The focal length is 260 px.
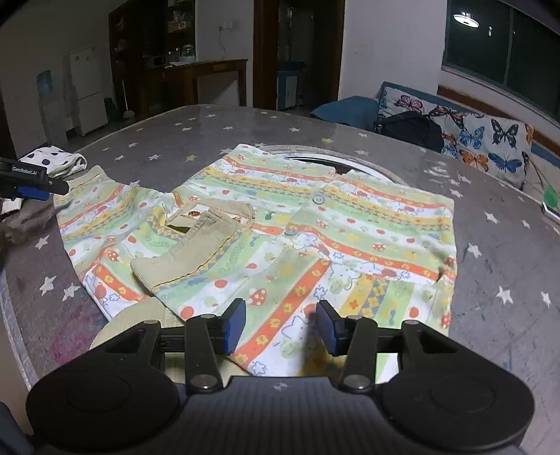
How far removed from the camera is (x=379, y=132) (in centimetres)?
138.2

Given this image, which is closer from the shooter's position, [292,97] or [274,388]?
[274,388]

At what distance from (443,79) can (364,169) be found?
210.8 centimetres

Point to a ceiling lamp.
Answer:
(465, 19)

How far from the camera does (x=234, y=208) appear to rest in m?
0.282

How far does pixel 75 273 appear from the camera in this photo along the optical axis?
0.648 feet

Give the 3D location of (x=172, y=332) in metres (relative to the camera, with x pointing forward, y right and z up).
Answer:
(0.089, -0.041, -0.034)

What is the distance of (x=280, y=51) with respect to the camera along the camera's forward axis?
3.009m

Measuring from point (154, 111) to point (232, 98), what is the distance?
1482 millimetres

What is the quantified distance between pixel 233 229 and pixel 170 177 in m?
0.182

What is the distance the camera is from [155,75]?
1.735 metres

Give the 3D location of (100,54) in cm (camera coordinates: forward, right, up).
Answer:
(255.6, -284.8, 298.4)

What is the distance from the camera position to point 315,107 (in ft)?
10.880

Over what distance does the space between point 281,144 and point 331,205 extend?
0.199 metres

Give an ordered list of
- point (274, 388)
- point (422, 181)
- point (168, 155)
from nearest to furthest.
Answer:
1. point (274, 388)
2. point (422, 181)
3. point (168, 155)

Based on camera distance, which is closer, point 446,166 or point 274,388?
point 274,388

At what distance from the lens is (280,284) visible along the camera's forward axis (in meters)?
0.180

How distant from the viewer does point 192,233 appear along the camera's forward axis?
21.9 cm
